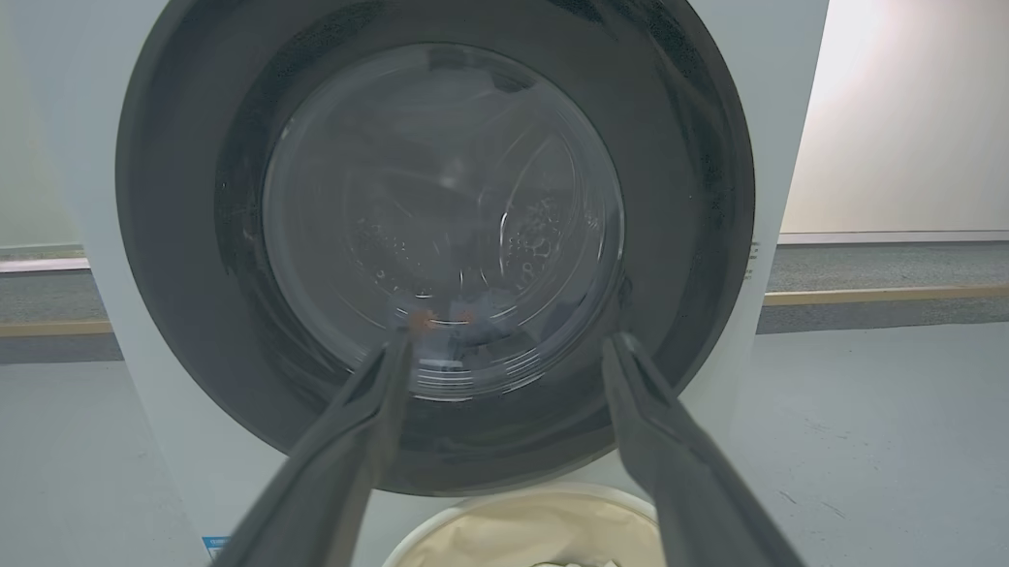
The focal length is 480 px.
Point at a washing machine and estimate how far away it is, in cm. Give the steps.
Location: (450, 145)
Endpoints: (93, 272), (768, 272)
Apparent size = 768 − 93 = 675 px
Actual size ≈ 58.6 cm
Depth = focal length × actual size / apparent size = 480 × 58.6 / 675 = 41.7 cm
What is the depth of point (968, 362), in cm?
107.0
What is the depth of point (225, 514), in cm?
51.3
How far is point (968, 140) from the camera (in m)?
1.382
